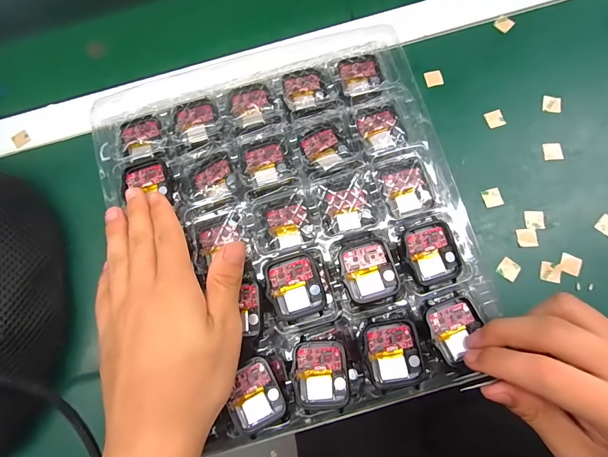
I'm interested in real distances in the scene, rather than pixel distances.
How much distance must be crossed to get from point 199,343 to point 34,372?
15.0cm

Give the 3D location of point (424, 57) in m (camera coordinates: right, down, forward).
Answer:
(0.114, -0.162, 0.329)

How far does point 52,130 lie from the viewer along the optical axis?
0.335m

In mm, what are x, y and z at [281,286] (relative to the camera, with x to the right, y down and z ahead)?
(-16, 41, 246)

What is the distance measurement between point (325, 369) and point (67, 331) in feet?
0.692

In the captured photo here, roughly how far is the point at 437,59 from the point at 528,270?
0.683 feet

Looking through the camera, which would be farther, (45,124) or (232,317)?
(45,124)

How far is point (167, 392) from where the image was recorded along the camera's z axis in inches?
7.43

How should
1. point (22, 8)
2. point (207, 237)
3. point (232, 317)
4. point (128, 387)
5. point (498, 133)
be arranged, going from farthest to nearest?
point (22, 8), point (498, 133), point (207, 237), point (232, 317), point (128, 387)

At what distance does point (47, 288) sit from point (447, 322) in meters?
0.305

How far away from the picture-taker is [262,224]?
27.3 centimetres

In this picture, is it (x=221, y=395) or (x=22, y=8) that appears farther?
(x=22, y=8)

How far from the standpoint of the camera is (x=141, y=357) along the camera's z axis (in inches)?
7.73

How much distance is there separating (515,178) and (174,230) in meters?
0.285

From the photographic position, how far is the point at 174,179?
280mm

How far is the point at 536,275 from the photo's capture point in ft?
0.923

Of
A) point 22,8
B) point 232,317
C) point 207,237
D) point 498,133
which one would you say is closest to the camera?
point 232,317

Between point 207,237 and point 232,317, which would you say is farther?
point 207,237

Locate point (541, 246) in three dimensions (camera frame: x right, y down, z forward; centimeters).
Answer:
(19.5, 1.5, 28.6)

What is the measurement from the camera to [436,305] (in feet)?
0.811

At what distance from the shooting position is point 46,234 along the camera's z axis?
0.952 ft

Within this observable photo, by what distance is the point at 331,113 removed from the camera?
0.941ft

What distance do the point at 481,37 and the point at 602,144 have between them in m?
0.146
